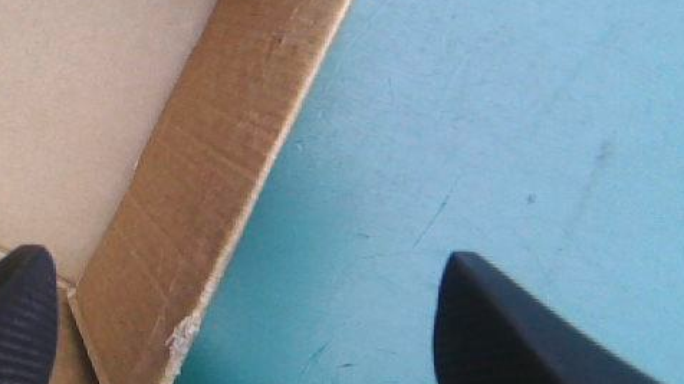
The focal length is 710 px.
Left or right: which way must the jaws travel to line up with the box at column 62, row 12? Answer in a sentence.
To center on the box at column 62, row 12, the arm must translate left.

Distance from the jaw tips to the box at column 62, row 12 along the approach axis? Answer in a sentence.
Looking down the gripper's axis, the fingertips are behind the box at column 62, row 12 by 209 mm.

